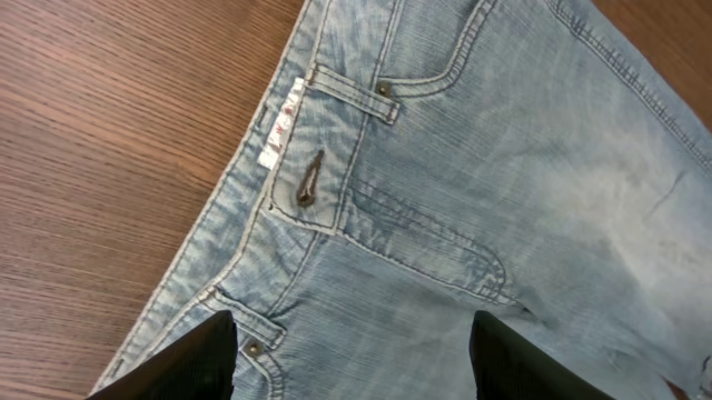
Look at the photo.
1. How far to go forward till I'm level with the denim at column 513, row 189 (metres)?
Still 0.154 m.
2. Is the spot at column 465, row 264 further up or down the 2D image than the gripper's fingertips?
The spot at column 465, row 264 is further up in the 2D image.
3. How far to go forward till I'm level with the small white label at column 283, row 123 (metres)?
Still 0.124 m.
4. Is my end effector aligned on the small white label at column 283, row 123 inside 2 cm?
Nope.
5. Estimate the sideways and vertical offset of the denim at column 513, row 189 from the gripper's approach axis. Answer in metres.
Shift 0.107 m right and 0.029 m down.
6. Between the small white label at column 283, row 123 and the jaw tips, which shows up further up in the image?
In the image, the small white label at column 283, row 123 appears further up.
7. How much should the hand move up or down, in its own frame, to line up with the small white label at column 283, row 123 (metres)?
The gripper should go 0.023 m up.
